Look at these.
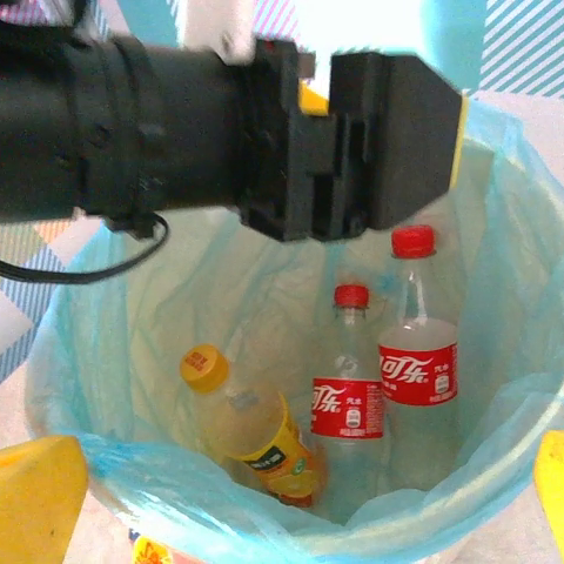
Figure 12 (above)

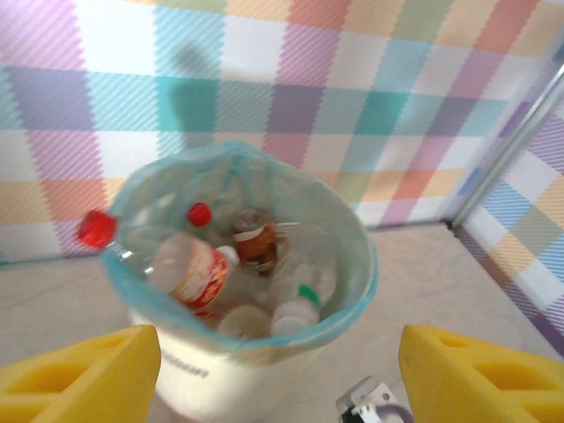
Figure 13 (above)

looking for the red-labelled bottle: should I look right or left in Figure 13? Left
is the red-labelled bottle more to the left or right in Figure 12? Right
